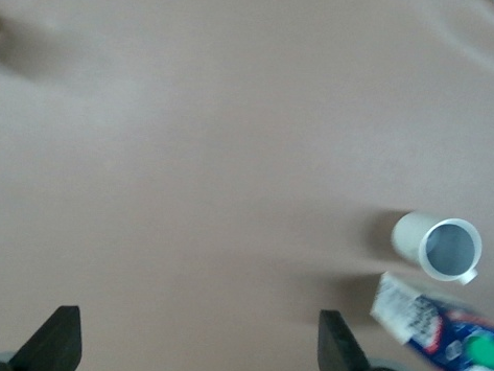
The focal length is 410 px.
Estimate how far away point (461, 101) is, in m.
0.631
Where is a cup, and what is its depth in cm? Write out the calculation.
Location: (444, 245)
Endpoints: (431, 276), (440, 218)
Size in the image = sqrt((440 - 431)^2 + (276 - 218)^2) = 59 px
Physical size: about 8.5 cm
Distance = focal length * physical size / size in the image = 410 * 8.5 / 59 = 59.1 cm
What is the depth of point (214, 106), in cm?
62.0
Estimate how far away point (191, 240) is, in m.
0.633
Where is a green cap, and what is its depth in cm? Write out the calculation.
Location: (486, 351)
Endpoints: (482, 365), (490, 337)
Size in the image = sqrt((490 - 482)^2 + (365 - 337)^2) = 29 px
Physical size: about 3.3 cm
Distance = focal length * physical size / size in the image = 410 * 3.3 / 29 = 46.7 cm
